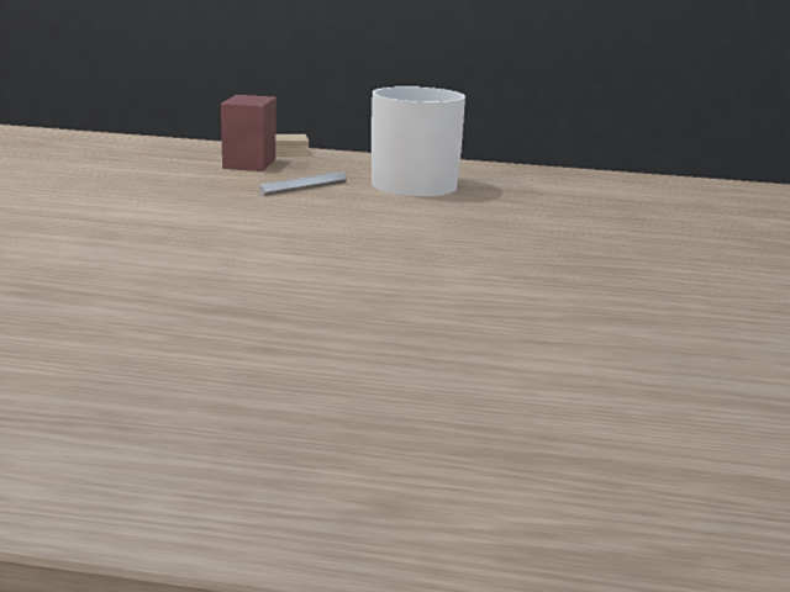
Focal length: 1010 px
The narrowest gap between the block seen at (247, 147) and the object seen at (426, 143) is 9.3 centimetres.
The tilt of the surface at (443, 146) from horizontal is 89 degrees.
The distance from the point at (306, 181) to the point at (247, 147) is 8.0 centimetres.
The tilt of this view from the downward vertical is 70 degrees.
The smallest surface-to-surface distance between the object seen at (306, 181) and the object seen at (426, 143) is 2.0 centimetres.
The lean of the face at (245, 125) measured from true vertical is 0 degrees.
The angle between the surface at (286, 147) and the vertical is 1 degree.
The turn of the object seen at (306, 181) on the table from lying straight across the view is 41 degrees.
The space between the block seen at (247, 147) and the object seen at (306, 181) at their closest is 6.0 centimetres.
